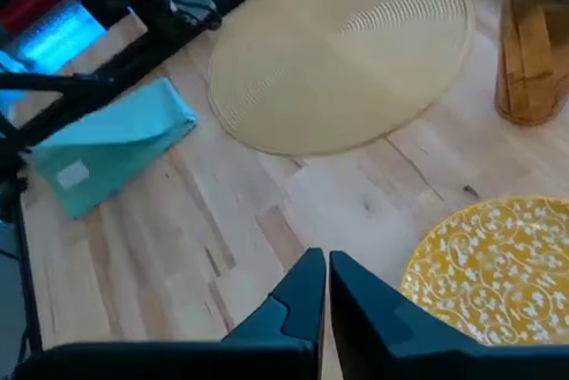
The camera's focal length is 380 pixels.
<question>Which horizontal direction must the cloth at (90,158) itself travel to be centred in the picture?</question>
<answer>Right</answer>
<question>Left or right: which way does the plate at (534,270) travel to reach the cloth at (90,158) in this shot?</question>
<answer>Left</answer>
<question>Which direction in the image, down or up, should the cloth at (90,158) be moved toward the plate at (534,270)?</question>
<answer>Down</answer>
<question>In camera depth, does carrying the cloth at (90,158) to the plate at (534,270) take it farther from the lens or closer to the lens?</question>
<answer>Closer</answer>
